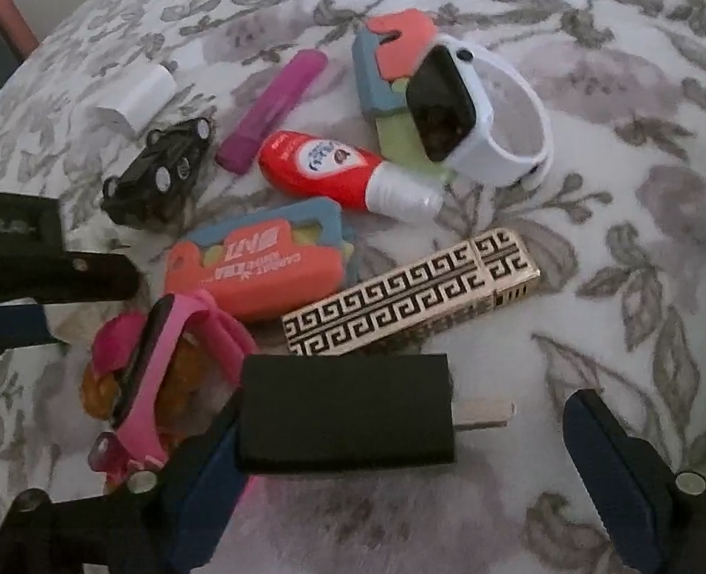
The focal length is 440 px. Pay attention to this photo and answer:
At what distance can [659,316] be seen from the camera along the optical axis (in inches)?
4.58

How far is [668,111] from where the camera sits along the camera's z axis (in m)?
0.144

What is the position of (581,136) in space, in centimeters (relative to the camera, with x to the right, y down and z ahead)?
(9.0, -6.1, 15.2)

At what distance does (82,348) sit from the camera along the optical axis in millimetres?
181

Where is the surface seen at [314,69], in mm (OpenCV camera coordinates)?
(-23, -111, 208)

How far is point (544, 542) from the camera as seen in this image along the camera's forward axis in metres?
0.101

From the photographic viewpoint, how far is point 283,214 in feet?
0.495

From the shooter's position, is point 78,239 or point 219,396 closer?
point 219,396

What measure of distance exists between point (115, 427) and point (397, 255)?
0.349ft

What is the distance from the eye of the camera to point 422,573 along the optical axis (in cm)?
10.7

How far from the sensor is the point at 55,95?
0.344 meters

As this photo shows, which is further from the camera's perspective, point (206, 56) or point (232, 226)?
point (206, 56)

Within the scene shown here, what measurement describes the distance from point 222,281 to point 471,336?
0.083 meters

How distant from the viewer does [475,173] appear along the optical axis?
0.467 feet

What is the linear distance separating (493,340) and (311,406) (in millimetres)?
64

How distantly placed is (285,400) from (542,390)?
0.074 meters

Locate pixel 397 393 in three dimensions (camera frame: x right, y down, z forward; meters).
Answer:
(0.010, 0.024, 0.096)

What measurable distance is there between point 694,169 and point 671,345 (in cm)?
7.6

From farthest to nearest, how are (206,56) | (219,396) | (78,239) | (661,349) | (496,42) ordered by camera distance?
(206,56), (78,239), (496,42), (219,396), (661,349)

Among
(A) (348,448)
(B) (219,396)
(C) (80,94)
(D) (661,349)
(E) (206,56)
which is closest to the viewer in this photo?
(A) (348,448)

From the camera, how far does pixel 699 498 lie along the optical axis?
2.16 inches

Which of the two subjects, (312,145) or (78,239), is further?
(78,239)

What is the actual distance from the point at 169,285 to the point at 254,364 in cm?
6.7
